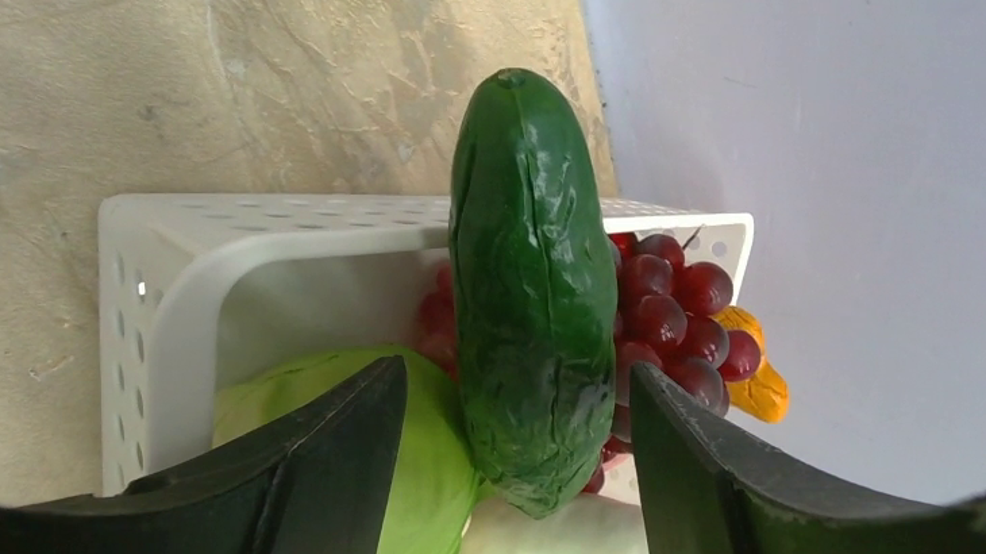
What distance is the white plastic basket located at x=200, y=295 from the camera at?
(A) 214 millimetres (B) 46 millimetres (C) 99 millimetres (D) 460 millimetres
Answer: C
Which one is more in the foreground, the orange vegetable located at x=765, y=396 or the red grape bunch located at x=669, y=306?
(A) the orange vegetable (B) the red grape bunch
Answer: B
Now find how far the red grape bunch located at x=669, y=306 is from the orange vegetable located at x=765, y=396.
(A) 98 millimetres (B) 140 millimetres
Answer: B
